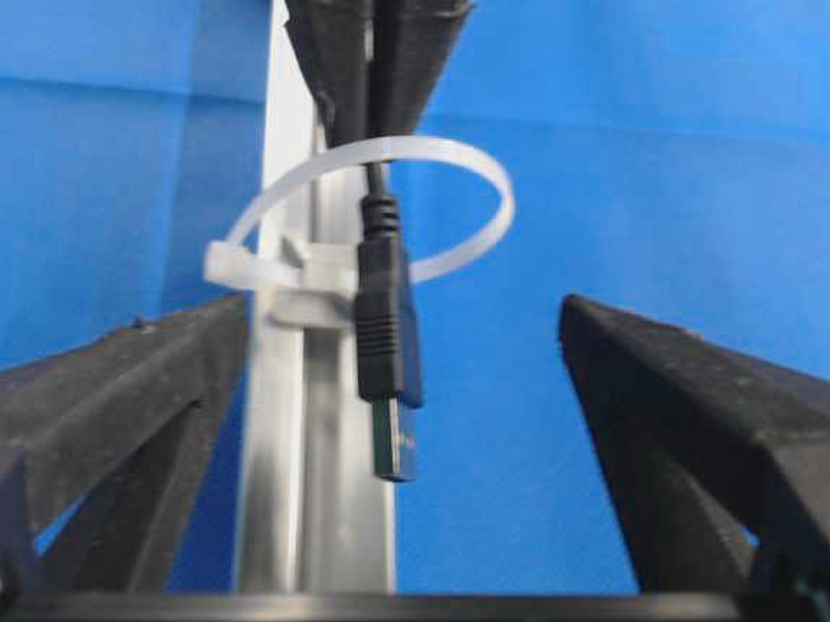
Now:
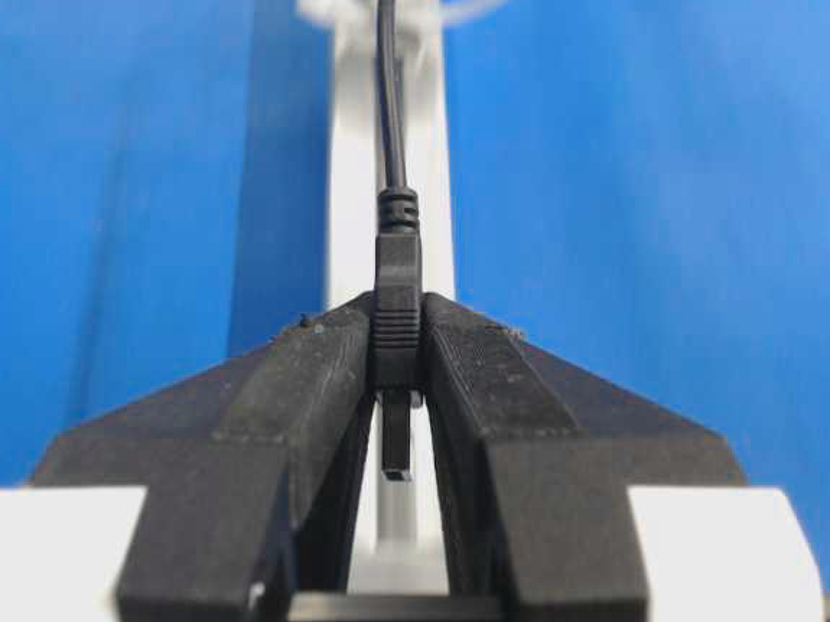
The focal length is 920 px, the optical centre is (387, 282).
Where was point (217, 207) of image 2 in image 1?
hidden
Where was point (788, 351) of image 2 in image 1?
out of view
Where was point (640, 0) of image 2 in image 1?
[639, 211]
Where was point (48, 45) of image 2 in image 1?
out of view
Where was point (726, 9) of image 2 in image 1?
[742, 218]
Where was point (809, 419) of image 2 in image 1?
out of view
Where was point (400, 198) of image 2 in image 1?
moved
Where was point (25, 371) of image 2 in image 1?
out of view
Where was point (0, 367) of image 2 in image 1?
out of view
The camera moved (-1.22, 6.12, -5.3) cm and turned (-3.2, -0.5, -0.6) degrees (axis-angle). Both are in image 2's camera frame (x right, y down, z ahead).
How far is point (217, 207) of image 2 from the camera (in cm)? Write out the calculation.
In image 1: hidden, so can't triangulate
Depth ≈ 24.4 cm
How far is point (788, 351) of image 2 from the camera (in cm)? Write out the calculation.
In image 1: out of view, so can't triangulate
Depth ≈ 24.8 cm
